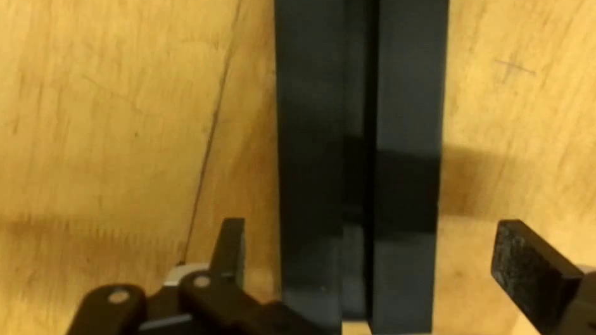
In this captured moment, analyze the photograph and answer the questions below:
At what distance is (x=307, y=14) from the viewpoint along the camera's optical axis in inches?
6.69

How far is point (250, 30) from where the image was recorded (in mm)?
183

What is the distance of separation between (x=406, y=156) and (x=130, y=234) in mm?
120

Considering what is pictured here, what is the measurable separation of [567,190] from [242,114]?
5.61 inches

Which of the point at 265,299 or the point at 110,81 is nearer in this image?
the point at 110,81

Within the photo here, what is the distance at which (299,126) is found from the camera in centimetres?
17.6

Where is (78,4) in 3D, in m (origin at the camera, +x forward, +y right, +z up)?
(0.177, -0.085, 0.063)

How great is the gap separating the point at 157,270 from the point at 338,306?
80mm

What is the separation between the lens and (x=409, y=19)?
0.173 meters

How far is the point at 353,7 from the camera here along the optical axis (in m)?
0.176

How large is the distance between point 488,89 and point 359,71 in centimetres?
5.5

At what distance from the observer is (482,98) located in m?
0.193

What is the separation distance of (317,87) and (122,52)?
0.258 feet

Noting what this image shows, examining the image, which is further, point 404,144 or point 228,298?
point 404,144

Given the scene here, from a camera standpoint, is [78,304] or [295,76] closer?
[295,76]

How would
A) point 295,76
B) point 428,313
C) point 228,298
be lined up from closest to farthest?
1. point 228,298
2. point 295,76
3. point 428,313

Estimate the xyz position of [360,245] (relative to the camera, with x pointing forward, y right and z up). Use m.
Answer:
(0.195, 0.026, -0.033)

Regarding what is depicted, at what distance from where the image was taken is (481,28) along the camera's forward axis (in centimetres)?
18.8

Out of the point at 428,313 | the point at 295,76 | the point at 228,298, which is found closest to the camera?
the point at 228,298

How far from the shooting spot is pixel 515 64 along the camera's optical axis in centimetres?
19.1

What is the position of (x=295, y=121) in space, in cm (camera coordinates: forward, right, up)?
(17.6, -0.1, 1.7)

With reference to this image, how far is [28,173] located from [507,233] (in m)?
0.185

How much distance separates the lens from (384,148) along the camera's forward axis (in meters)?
0.181
